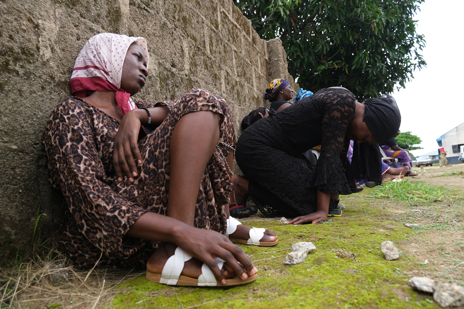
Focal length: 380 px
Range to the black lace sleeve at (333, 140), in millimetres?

Estimated at 1631 mm.

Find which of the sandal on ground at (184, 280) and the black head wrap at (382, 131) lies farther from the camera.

The black head wrap sits farther back.

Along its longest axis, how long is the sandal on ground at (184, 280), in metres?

Roughly 0.258 m.

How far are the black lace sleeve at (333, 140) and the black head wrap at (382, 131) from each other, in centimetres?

Looks like 24.3 cm.

